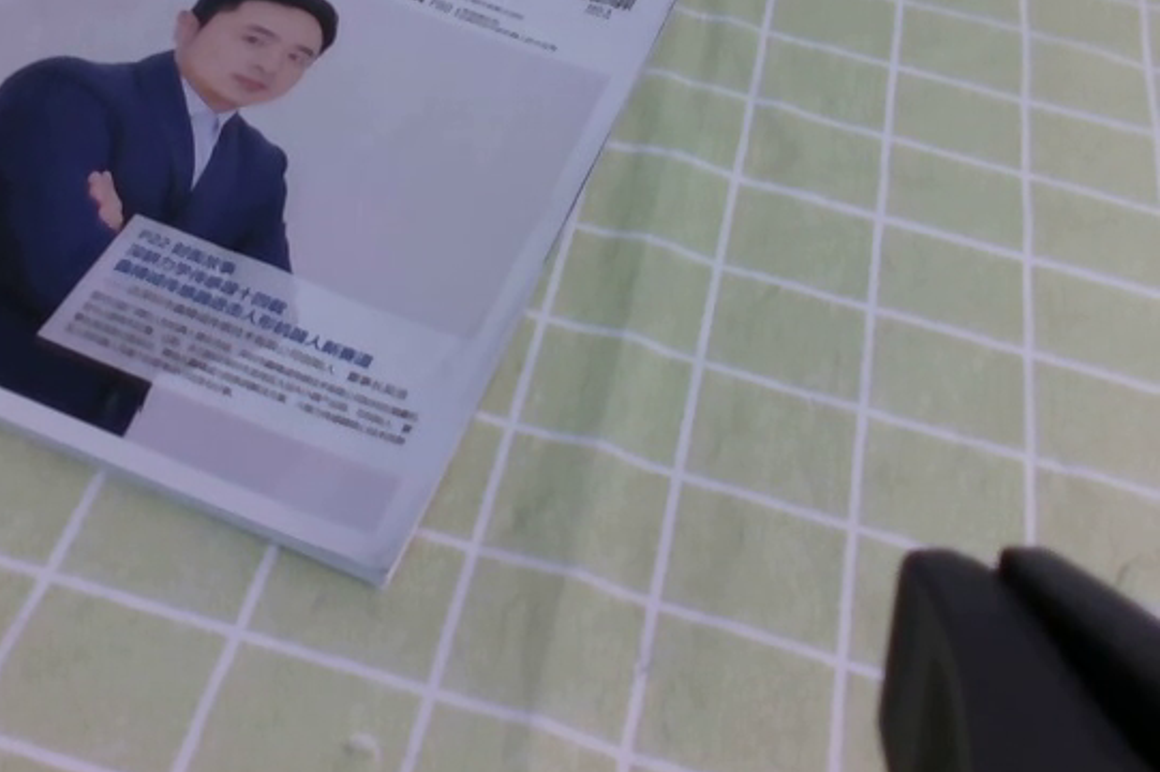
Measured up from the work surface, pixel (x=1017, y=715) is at 22.3 cm.
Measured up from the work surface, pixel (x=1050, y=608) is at 22.0 cm.
